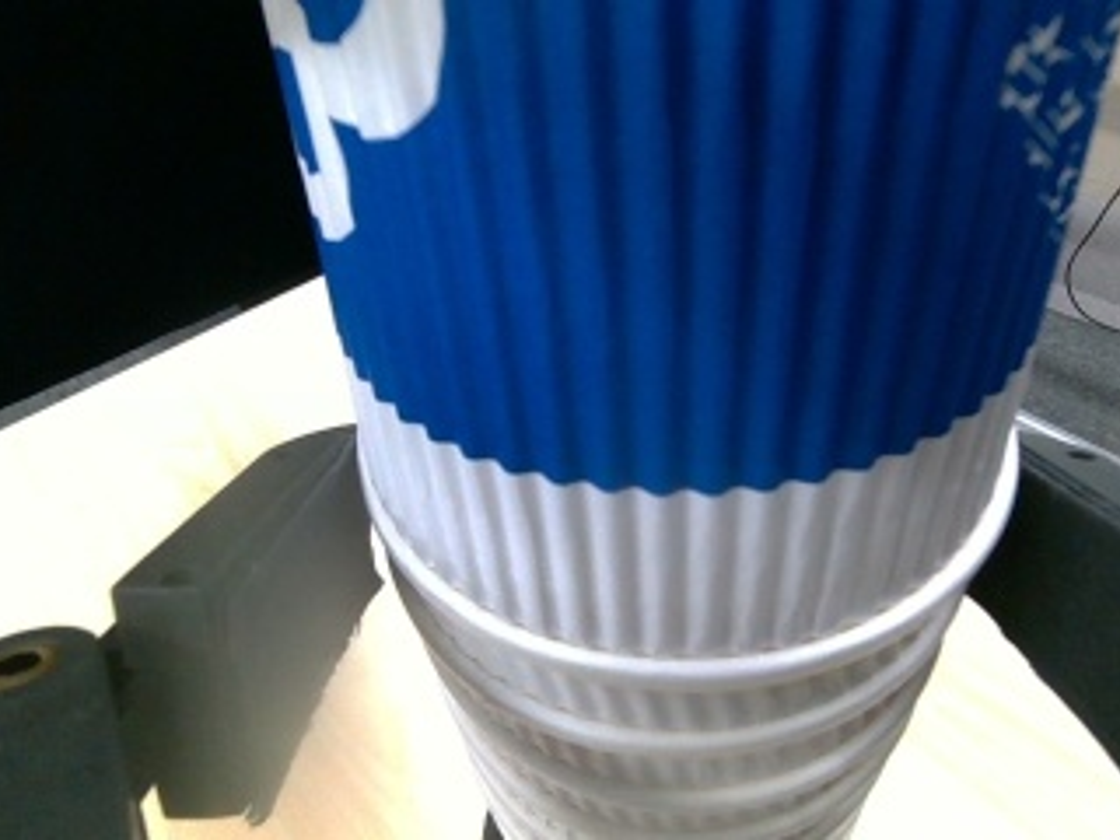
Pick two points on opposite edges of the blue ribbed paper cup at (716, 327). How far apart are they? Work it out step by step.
Physical span ≈ 4.8 cm
Opposite edges: (341, 327), (1034, 327)
Span in the image = 1034 - 341 = 693 px
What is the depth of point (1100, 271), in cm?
149.5
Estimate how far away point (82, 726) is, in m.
0.054
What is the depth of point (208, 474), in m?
0.458
